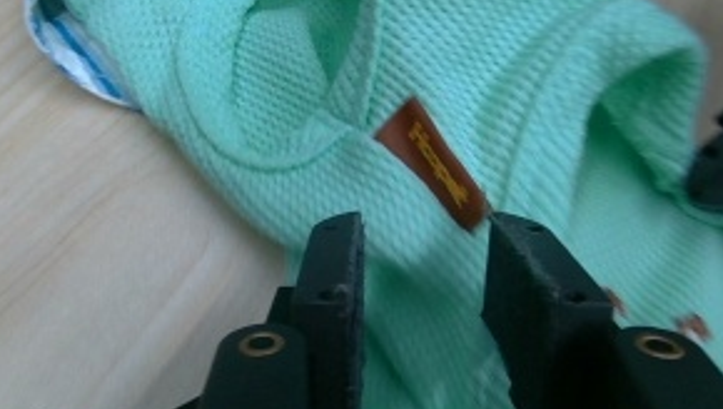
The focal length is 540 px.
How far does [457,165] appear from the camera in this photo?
0.11 metres

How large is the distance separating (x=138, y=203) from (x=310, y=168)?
0.168 ft

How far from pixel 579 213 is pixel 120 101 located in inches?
4.84

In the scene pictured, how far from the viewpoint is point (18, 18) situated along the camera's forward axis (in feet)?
0.52

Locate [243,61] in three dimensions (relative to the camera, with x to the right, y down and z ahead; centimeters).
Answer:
(-3.1, -3.7, 14.3)

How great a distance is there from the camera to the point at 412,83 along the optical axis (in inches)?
4.49

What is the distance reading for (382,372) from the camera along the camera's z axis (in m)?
0.10

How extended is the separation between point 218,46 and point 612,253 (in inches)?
4.45

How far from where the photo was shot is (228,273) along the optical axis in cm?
13.1

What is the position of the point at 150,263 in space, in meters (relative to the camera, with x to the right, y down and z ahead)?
(-0.050, 0.014, 0.130)

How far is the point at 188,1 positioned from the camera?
146 mm

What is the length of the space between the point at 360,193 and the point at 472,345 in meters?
0.04

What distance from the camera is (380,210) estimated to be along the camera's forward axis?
10.7 centimetres

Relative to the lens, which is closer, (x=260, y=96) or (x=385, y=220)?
(x=385, y=220)

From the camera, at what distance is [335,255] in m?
0.08

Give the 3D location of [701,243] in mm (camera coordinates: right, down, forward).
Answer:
(90, 10, 140)

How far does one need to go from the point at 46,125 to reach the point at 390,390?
11.1cm

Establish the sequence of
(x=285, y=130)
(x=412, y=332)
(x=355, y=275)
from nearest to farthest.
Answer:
(x=355, y=275) < (x=412, y=332) < (x=285, y=130)

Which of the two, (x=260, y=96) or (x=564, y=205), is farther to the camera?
(x=260, y=96)

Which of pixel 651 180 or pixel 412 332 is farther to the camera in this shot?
pixel 651 180

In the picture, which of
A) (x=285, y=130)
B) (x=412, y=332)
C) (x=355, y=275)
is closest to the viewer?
(x=355, y=275)

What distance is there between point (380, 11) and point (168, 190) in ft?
0.23

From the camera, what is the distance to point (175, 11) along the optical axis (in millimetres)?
143
